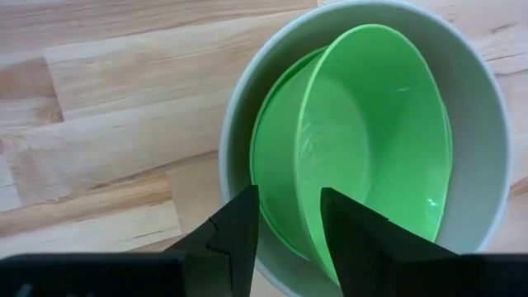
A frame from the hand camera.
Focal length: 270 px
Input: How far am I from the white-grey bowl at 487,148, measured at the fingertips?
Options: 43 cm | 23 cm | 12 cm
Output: 12 cm
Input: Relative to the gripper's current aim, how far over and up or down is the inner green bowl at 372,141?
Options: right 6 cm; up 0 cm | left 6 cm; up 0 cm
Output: right 6 cm; up 0 cm
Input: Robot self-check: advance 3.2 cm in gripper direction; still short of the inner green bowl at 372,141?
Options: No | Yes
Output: Yes
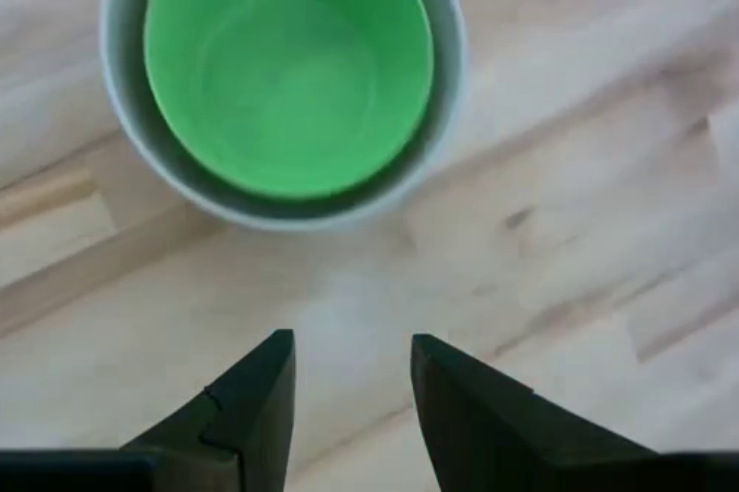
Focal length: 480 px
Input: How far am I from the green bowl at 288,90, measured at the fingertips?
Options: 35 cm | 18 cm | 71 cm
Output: 18 cm
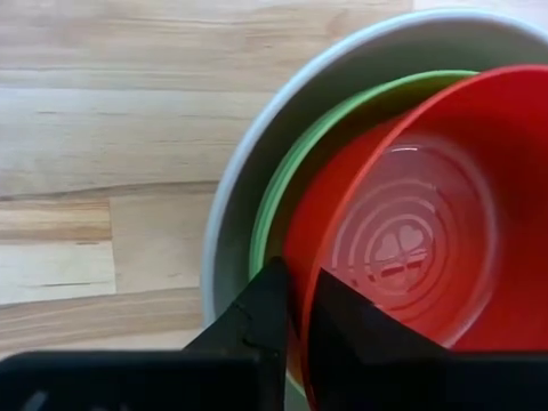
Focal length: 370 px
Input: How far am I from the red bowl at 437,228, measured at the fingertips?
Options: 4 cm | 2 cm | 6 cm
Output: 6 cm
